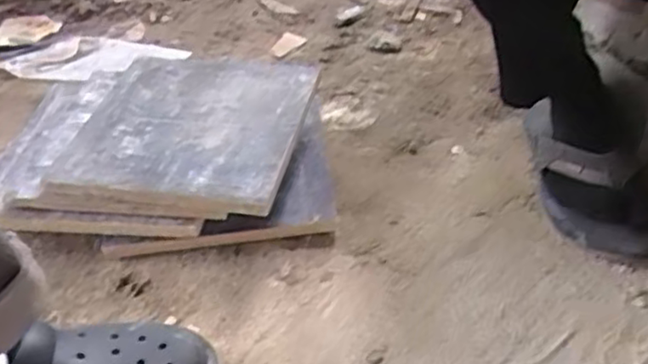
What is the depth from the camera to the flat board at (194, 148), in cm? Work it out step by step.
Edge pixels: (39, 199), (317, 69)
True size across the line of sight ≈ 35.2 cm
Size in pixels = √((317 − 39)² + (199 − 69)²) = 307 px
Focal length ≈ 670 px
Distance = focal length × true size / size in pixels = 670 × 35.2 / 307 = 76.8 cm
